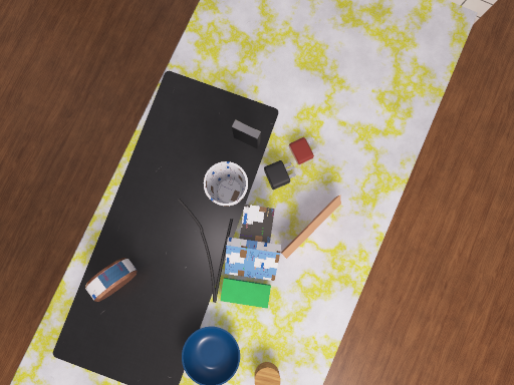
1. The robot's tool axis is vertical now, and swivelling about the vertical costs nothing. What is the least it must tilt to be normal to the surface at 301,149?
Approx. 0 deg.
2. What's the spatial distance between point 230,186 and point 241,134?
Approx. 4.1 inches.
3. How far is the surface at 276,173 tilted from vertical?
Approx. 90 deg.
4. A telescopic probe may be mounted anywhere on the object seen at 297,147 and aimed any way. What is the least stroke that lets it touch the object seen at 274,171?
Approx. 0.4 inches.
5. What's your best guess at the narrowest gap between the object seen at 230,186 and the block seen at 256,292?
Approx. 5.2 inches.
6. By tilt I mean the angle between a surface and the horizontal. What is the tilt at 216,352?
Approx. 0 deg.
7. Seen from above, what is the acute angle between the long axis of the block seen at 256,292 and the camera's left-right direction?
Approx. 9 deg.
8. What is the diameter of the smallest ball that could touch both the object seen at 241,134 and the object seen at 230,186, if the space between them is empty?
Approx. 2.4 inches.
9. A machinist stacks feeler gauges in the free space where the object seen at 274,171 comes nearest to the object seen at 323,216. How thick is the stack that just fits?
Approx. 3.1 inches.
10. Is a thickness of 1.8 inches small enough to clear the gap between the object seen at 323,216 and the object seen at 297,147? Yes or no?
Yes.
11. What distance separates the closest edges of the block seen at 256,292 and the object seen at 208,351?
Approx. 1.7 inches.
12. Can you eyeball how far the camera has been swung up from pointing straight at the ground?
Approx. 6 deg.
